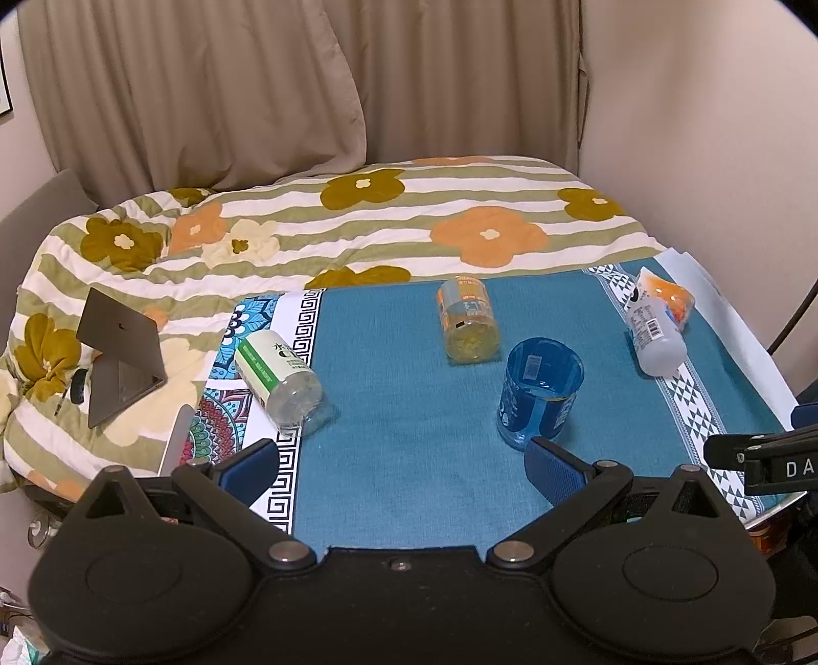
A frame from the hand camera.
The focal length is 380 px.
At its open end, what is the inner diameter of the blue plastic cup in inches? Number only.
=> 2.3
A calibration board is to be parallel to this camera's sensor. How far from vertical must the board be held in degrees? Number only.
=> 45
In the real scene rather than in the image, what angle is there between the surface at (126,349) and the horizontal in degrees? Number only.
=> 59
